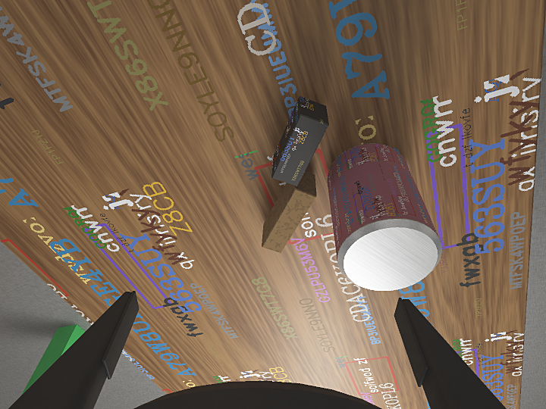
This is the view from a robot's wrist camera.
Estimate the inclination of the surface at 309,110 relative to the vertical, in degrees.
0°.
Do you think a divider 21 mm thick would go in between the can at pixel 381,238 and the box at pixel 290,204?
No.
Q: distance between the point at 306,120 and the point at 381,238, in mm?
104 mm.
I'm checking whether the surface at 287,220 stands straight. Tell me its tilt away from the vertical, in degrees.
90°.
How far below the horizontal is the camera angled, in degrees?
52°.
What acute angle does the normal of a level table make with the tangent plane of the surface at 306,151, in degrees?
90°.
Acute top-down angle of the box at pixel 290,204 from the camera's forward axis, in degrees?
20°.
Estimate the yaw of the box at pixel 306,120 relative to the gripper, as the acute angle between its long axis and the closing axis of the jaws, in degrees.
71°.
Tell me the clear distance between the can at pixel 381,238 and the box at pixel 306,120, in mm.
28 mm.
